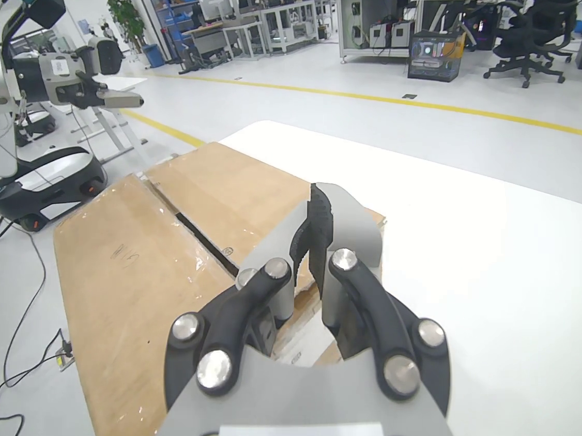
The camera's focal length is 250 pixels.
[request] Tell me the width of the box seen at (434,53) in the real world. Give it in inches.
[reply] Looks like 21 inches.
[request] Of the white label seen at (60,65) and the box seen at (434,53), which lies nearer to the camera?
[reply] The white label, by the look of it.
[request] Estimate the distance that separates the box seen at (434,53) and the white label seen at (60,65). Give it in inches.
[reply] I get 120 inches.
